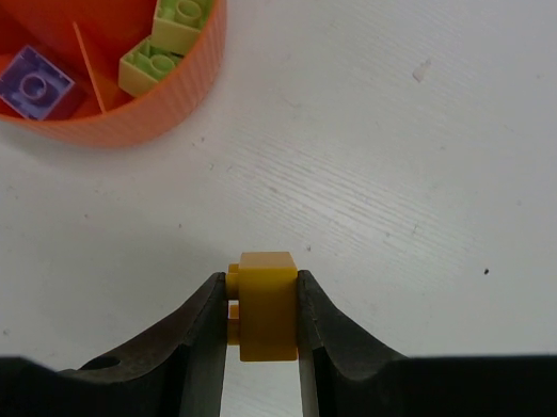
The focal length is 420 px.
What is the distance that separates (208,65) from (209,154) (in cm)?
7.4

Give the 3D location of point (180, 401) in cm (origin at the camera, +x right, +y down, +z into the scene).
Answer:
(-1.7, 3.3, 7.0)

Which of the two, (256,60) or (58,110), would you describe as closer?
(58,110)

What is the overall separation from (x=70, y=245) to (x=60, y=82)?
102 mm

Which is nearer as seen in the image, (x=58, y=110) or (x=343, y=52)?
(x=58, y=110)

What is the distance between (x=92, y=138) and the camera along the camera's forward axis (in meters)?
0.207

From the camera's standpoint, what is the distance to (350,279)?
0.287m

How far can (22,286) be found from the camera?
0.876 feet

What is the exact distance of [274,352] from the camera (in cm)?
13.7

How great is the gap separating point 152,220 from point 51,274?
7.3cm

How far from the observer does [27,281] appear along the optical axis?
267mm

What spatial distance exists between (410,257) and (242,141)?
14.0 cm

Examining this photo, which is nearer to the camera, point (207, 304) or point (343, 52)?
point (207, 304)

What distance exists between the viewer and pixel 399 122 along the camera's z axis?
0.294m

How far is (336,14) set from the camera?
29.2 cm

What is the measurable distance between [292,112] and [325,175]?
48mm

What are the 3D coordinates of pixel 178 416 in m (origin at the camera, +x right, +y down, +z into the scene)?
(-0.017, 0.035, 0.069)

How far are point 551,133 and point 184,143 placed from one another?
26.0 cm

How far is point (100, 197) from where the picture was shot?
27.4cm

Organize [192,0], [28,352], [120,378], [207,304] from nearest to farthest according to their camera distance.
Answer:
[120,378], [207,304], [192,0], [28,352]

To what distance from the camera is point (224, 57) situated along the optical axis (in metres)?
0.284

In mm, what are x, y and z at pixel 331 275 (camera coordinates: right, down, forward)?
(36, 46, 286)

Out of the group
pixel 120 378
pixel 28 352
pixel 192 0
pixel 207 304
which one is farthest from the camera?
pixel 28 352
